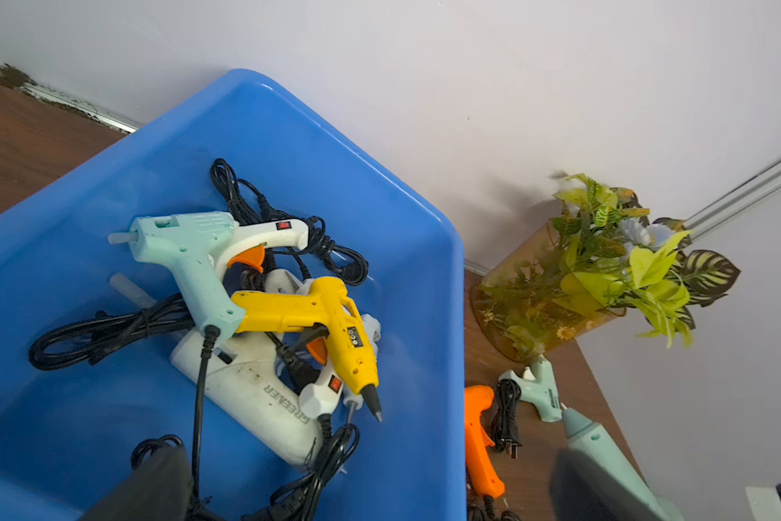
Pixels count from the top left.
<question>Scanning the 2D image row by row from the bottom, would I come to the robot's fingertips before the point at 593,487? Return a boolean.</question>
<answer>False</answer>
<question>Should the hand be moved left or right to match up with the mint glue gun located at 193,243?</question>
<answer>Left</answer>
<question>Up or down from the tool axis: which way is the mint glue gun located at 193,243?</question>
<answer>Down</answer>
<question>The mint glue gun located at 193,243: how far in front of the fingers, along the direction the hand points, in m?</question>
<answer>~0.213 m</answer>
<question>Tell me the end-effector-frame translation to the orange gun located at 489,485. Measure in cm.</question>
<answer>13.4 cm right, 31.2 cm down, 18.9 cm forward</answer>
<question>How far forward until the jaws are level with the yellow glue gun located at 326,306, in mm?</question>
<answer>~210 mm</answer>
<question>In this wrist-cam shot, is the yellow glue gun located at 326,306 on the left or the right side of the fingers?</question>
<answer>Left</answer>
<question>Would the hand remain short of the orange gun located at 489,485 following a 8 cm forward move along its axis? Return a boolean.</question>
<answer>True</answer>
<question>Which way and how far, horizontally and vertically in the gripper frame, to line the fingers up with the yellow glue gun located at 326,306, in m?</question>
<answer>0.032 m left, 0.112 m down</answer>
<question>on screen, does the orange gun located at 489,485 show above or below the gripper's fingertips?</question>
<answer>Below</answer>
